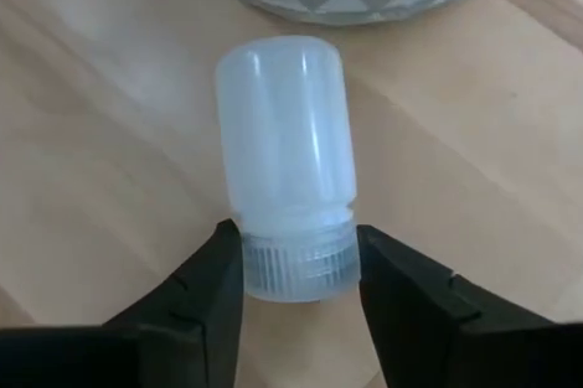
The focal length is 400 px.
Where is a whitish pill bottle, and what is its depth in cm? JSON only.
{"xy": [285, 120], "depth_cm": 9.7}
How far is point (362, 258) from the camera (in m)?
0.095
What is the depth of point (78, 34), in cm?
14.8
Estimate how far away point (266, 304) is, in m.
0.129
